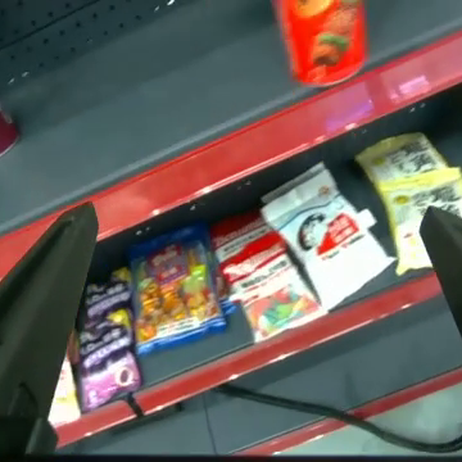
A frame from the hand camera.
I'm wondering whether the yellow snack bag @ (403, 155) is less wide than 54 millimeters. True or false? False.
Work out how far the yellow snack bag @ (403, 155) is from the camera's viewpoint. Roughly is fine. Approximately 0.79 meters.
